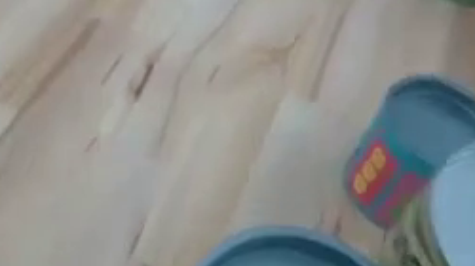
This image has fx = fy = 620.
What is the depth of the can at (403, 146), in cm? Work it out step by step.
Real size ≈ 8.1 cm
Endpoints: (348, 192), (468, 93)
Apparent size = √((468 − 348)² + (192 − 93)²) = 156 px
Depth = focal length × real size / apparent size = 620 × 8.1 / 156 = 32.2 cm
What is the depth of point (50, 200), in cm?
31.5
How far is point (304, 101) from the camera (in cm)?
38.2
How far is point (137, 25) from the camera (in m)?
0.397
